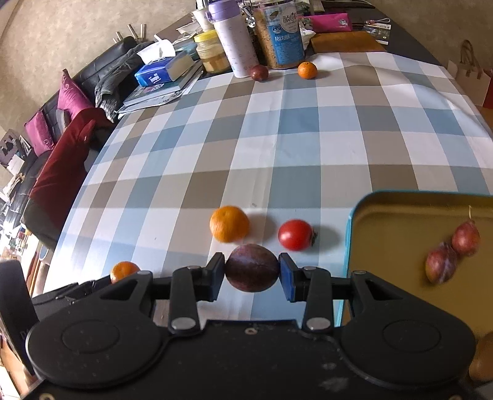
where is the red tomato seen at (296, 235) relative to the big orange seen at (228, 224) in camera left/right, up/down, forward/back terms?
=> Right: 6.9 centimeters; down: 0.9 centimeters; back: 2.2 centimeters.
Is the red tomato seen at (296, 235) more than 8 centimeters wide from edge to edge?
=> Nope.
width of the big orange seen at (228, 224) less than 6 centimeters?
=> Yep.
